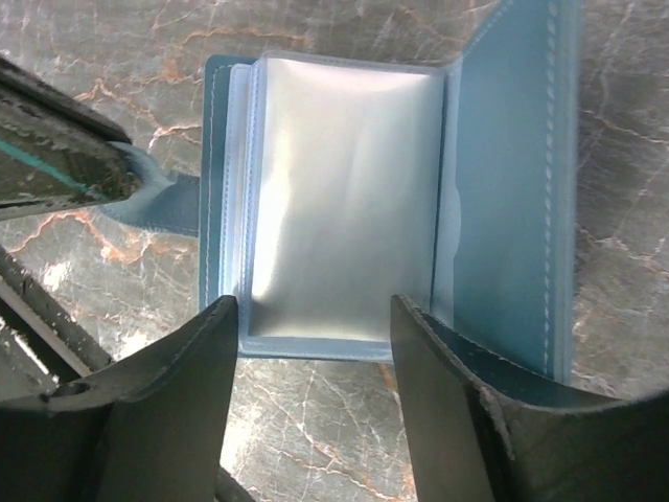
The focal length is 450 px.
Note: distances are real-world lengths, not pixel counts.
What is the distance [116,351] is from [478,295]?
0.18 meters

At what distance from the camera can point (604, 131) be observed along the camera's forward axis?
0.14m

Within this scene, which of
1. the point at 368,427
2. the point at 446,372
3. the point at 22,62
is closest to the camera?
the point at 446,372

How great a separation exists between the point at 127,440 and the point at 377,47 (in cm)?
15.1

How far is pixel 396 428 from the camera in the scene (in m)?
0.17

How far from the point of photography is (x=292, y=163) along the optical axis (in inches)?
5.43

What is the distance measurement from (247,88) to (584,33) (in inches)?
4.17

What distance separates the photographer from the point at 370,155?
0.461 feet

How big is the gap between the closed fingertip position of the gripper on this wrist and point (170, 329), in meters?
0.09

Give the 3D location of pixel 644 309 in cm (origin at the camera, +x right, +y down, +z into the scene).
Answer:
(9.3, 1.7, 13.7)

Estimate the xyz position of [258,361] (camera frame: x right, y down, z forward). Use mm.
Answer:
(-32, 46, 187)

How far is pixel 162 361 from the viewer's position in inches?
3.50

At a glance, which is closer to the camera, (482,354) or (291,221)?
(482,354)

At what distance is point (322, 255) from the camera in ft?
0.46

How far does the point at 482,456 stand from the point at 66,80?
0.26 meters

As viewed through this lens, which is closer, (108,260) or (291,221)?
(291,221)

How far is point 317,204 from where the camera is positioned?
140mm

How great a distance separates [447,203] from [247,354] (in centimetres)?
8.0

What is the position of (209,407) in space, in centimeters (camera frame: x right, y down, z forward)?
(-3.0, 3.7, 10.6)

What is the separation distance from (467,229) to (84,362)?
0.686ft

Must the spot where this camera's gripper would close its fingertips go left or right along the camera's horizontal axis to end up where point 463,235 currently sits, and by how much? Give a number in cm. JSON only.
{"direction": "right", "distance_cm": 4.3}

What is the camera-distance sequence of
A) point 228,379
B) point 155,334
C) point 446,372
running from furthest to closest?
point 155,334, point 228,379, point 446,372

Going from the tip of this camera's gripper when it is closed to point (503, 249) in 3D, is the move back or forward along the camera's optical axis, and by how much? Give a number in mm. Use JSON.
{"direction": "back", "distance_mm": 41}

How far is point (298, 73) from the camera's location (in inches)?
5.39

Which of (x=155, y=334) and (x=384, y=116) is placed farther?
(x=155, y=334)

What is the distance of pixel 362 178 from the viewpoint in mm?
141

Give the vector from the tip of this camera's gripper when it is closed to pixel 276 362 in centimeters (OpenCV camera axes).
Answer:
(-1.7, 2.8, 3.5)
